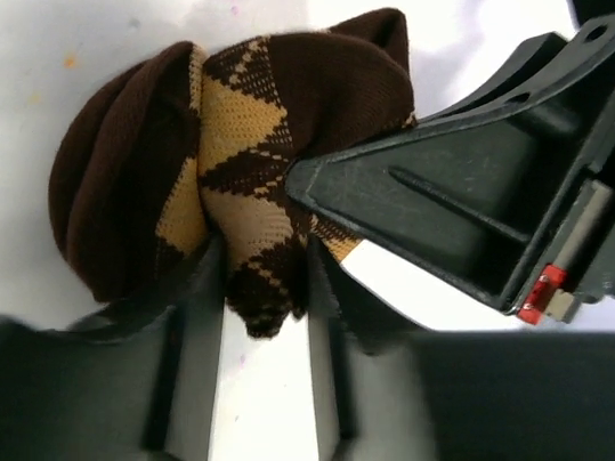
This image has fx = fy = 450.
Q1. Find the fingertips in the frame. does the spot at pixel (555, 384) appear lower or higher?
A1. lower

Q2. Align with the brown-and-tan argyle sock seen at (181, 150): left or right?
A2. left

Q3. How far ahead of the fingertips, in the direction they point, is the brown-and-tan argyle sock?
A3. 0.9 centimetres

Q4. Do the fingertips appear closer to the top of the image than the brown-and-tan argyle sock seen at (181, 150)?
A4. no

